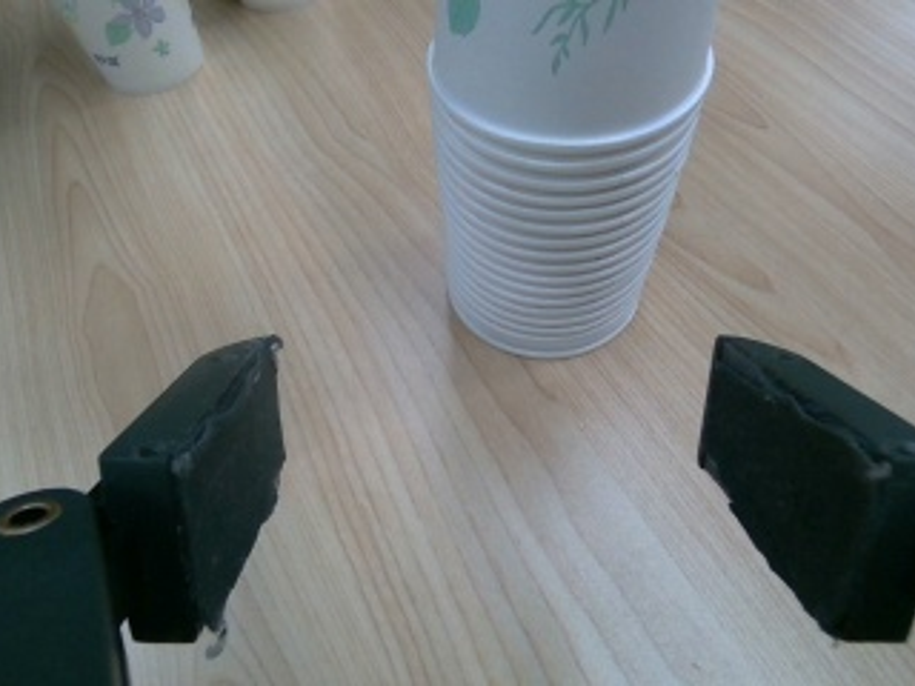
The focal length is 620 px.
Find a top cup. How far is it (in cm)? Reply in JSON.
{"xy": [561, 67], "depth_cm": 12.8}
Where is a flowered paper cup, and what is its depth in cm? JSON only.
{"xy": [138, 35], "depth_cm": 29.6}
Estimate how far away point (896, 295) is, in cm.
22.5
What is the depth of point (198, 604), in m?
0.07
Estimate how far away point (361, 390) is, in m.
0.22
